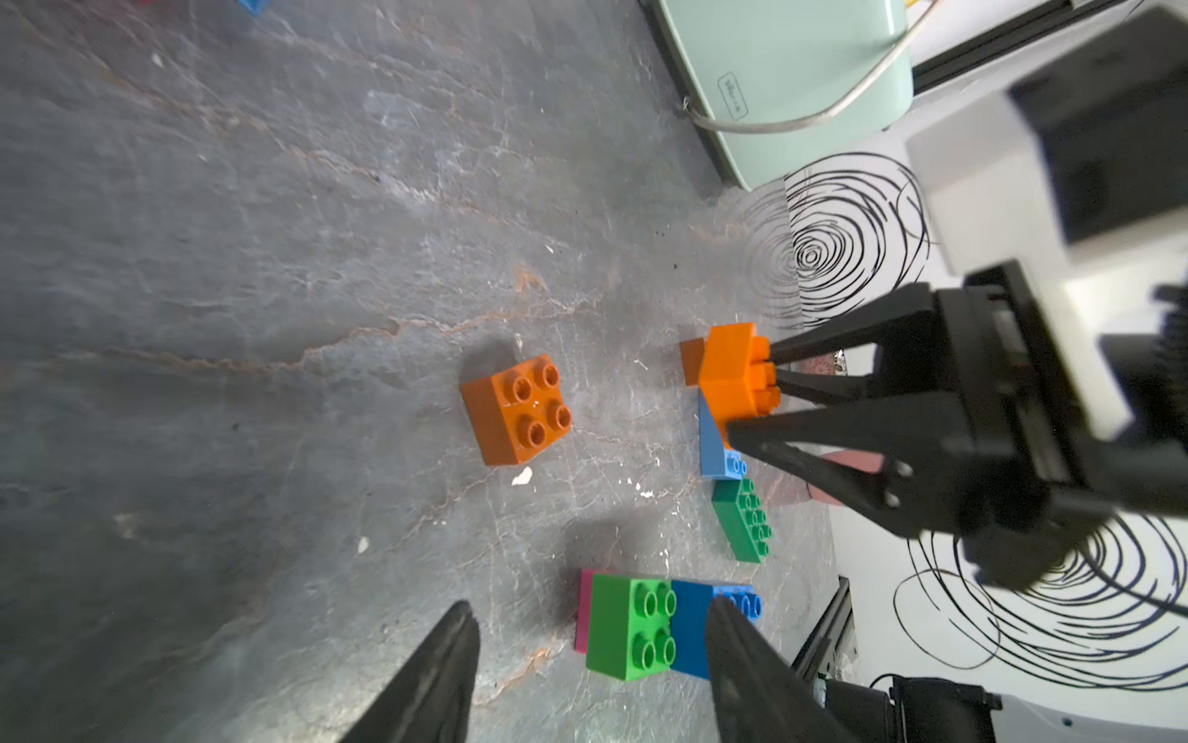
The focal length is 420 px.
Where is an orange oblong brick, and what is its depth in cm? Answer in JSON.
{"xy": [521, 416], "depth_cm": 15.2}
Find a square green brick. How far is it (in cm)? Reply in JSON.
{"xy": [633, 605], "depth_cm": 15.6}
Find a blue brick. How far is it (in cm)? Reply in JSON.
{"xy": [695, 592], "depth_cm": 17.3}
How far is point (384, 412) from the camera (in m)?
0.131
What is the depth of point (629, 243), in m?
0.272
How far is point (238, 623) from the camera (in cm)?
9.7
